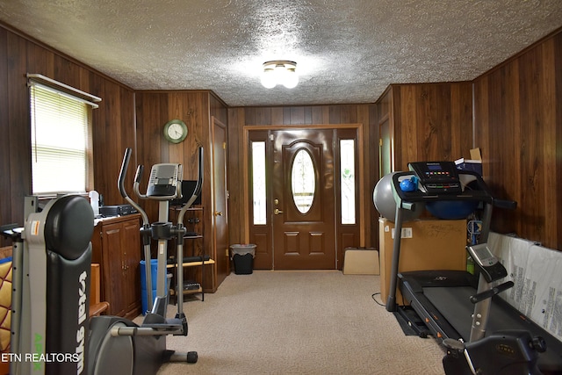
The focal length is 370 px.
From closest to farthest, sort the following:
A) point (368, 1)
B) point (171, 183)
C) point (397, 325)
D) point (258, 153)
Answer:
1. point (368, 1)
2. point (171, 183)
3. point (397, 325)
4. point (258, 153)

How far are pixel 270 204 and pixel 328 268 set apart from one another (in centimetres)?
130

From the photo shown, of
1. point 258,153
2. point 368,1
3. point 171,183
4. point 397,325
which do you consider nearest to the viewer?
point 368,1

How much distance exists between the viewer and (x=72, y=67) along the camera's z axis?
10.6 ft

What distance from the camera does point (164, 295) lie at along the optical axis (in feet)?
8.79

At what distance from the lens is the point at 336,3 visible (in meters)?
2.28

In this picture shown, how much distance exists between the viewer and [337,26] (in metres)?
2.64

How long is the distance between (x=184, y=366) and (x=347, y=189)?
3542mm

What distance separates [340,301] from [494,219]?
1.87 meters

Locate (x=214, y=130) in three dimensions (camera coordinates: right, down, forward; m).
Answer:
(-0.85, -0.73, 4.70)

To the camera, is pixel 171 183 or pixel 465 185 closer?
pixel 171 183

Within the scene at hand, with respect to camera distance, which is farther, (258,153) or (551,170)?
(258,153)

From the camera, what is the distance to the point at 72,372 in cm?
137

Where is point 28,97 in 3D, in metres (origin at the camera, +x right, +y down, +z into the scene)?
(-1.87, -0.67, 2.71)

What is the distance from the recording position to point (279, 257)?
557 centimetres

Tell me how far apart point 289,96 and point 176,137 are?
1.57 m

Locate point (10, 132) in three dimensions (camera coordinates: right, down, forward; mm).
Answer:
(-1876, -383, 2541)

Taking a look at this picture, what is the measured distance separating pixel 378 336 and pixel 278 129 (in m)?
3.32

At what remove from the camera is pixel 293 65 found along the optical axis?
3443mm

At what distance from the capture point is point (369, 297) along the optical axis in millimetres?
4211

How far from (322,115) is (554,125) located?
10.1 ft

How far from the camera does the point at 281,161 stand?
219 inches

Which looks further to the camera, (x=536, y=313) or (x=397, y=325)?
(x=397, y=325)
